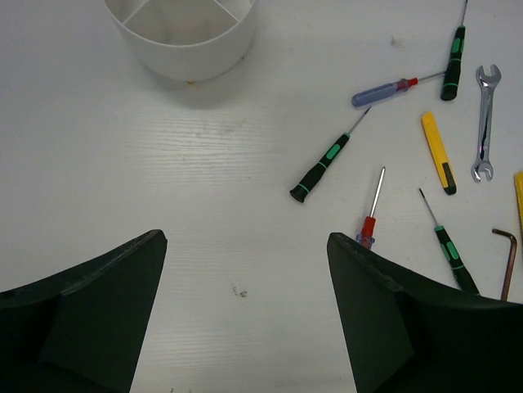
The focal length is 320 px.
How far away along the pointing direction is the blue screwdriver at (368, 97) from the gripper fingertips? Only counting the approach direction, the blue screwdriver at (368, 97) is forward of the fingertip plane by 10.0 inches.
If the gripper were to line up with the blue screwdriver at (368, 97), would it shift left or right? From the hand's current position, the blue screwdriver at (368, 97) is to the right.
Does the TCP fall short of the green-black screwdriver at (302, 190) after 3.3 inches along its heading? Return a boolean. true
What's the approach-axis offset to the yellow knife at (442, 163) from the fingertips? In the pointing direction, the distance still to close between the jaws and the yellow knife at (442, 163) is 7.6 inches.
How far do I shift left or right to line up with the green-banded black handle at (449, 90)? With respect to the gripper tips, the lateral displacement of the green-banded black handle at (449, 90) is 9.2 inches right.
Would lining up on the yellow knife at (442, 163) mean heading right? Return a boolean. true
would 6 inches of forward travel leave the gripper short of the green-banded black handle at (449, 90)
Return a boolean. true
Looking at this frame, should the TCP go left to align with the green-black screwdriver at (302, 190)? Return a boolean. false
